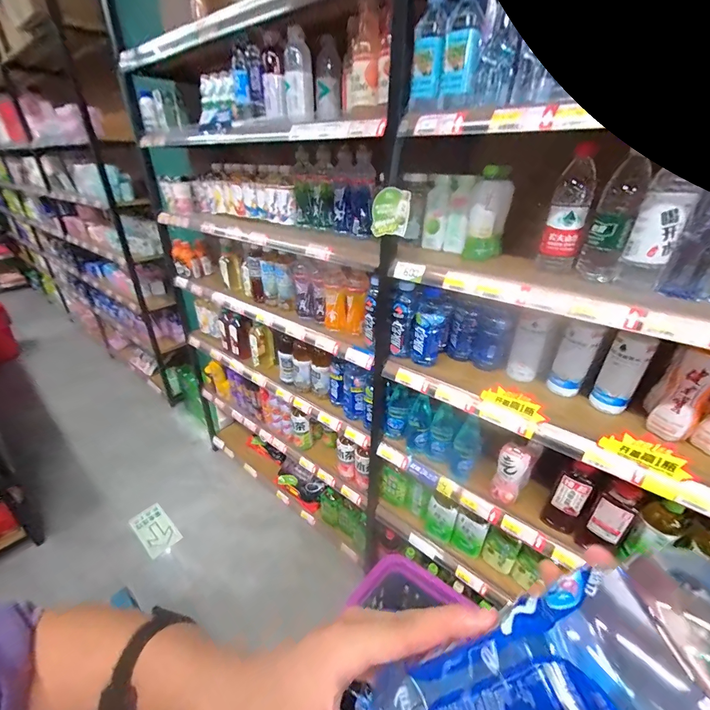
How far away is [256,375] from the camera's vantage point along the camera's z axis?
1.447 m

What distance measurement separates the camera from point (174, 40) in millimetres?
943

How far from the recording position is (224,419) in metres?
2.155

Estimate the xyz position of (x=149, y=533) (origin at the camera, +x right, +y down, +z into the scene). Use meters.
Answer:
(-1.020, 0.888, 1.686)

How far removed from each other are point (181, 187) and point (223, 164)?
0.243m

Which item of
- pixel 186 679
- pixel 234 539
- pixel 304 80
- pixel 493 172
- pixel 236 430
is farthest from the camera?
pixel 236 430

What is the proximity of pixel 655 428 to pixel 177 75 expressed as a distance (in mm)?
1521

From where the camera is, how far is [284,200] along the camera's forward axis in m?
1.078

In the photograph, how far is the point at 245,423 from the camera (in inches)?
66.56

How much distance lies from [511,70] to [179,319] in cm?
233.1

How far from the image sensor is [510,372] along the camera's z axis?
0.847 m

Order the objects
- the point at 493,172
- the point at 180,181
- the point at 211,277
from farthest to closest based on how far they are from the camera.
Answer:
the point at 211,277 → the point at 180,181 → the point at 493,172

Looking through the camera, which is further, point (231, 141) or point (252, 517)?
point (252, 517)

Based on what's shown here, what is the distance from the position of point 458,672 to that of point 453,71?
0.760m

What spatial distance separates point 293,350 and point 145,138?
3.166ft

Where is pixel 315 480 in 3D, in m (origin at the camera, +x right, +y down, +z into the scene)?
(-0.201, 0.633, 1.717)

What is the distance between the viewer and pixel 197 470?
2005 millimetres

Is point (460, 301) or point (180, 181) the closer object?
point (460, 301)

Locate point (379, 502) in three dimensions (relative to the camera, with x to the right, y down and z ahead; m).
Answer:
(0.087, 0.533, 1.227)

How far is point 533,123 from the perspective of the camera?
0.519m

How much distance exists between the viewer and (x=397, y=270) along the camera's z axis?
0.763 metres

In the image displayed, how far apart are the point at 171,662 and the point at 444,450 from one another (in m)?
0.796

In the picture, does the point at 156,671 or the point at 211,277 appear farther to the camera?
the point at 211,277
